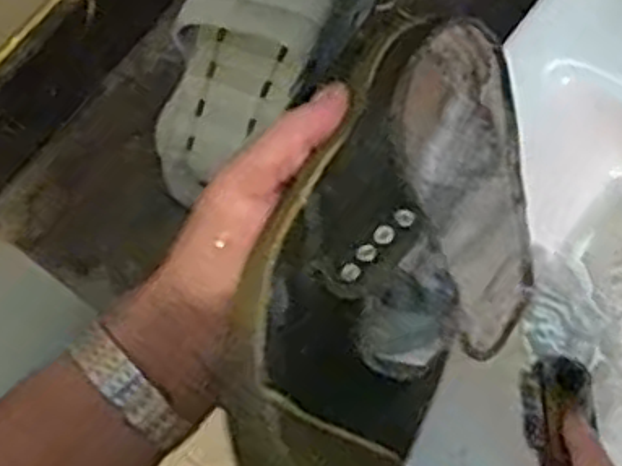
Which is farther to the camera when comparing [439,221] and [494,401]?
[494,401]

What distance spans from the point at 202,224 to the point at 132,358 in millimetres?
67

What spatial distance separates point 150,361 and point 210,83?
338 millimetres

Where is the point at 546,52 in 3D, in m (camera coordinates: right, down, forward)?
(0.167, -0.127, 0.634)

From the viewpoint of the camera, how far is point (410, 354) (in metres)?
0.41

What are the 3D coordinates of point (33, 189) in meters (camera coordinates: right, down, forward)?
(-0.230, -0.041, 0.836)

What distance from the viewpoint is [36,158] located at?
819 mm

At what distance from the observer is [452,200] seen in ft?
1.55

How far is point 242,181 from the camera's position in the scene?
0.44 meters

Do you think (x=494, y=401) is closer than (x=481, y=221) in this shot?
No

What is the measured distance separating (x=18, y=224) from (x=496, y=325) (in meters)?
0.51

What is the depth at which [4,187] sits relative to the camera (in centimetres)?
81.5

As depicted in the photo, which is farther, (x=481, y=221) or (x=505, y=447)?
(x=505, y=447)

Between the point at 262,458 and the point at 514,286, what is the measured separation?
6.08 inches

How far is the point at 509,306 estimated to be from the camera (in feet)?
1.56

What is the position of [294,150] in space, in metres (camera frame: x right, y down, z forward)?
(-0.007, -0.040, 0.448)

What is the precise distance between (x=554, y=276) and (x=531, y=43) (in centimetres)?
17.8

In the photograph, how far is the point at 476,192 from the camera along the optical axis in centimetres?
46.5

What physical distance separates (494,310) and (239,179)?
146 mm

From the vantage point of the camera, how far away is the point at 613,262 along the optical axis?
0.68 metres

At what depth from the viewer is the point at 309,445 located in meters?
0.40
